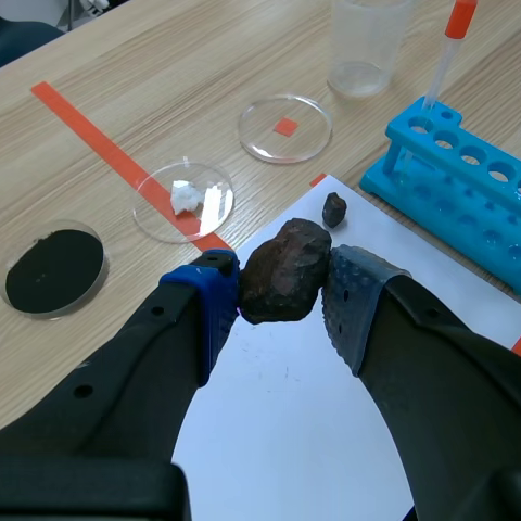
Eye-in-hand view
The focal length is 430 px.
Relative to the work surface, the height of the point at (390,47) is 5 cm.
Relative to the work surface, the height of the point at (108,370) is 22 cm.
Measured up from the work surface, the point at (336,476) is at 0 cm.
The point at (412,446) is 19 cm above the work surface.
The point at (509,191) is 7 cm above the work surface.
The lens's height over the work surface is 30 cm.
